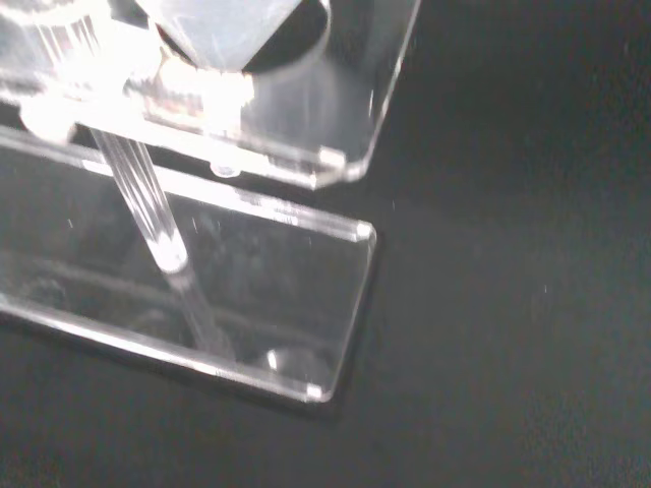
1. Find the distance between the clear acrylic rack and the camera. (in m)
~0.329 metres
